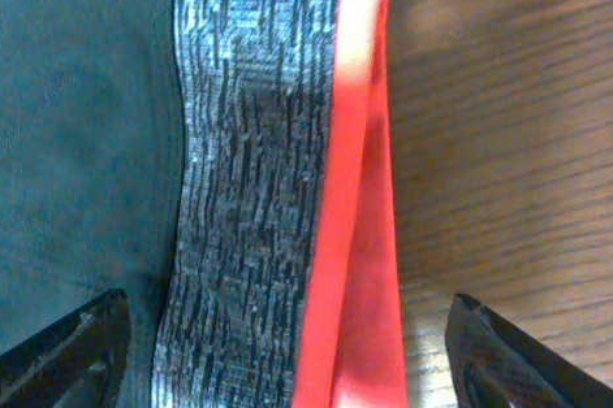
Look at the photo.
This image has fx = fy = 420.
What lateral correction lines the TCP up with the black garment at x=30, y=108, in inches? Approximately 3.2 in left.
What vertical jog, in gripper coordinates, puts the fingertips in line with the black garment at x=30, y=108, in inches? You'd move 1.4 in up.
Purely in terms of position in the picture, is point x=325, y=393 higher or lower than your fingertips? In the picture, point x=325, y=393 appears lower than the fingertips.
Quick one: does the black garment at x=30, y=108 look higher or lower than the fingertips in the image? In the image, the black garment at x=30, y=108 appears higher than the fingertips.
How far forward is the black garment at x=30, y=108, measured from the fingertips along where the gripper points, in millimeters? Something like 54 mm.
